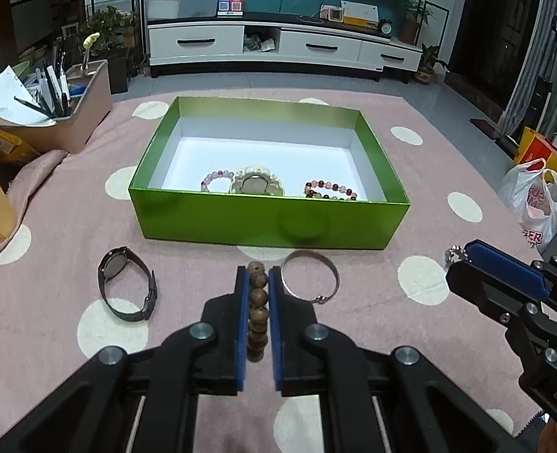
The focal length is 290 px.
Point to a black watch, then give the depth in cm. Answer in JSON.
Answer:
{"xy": [126, 288], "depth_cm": 25.5}

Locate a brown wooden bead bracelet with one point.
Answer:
(257, 312)

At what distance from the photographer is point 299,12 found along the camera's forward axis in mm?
1749

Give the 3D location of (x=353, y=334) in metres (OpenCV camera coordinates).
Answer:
(0.072, 0.102, 0.257)

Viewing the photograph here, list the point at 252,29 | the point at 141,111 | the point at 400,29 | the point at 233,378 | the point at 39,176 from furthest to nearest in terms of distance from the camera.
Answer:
the point at 400,29, the point at 252,29, the point at 141,111, the point at 39,176, the point at 233,378

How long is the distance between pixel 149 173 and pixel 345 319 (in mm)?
254

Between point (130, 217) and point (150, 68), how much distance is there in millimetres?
1738

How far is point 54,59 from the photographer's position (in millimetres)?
336

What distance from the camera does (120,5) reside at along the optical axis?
1.351m

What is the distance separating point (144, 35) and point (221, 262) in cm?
188.7

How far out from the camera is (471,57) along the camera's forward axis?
216.5cm

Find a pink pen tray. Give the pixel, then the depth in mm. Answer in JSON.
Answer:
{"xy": [65, 117], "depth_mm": 350}

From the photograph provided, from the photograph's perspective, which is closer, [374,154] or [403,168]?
[374,154]

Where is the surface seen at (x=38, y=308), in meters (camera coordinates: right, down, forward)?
(-0.238, 0.091, 0.215)

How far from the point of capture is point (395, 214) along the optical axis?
0.927 feet

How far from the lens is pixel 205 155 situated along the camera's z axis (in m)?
0.404

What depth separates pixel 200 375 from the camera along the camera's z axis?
0.069 m

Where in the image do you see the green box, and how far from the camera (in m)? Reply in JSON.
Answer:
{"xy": [267, 222], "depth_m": 0.282}

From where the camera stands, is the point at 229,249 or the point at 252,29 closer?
the point at 229,249

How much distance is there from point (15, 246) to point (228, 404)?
30.6 cm

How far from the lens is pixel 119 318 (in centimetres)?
23.4

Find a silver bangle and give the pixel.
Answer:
(309, 281)
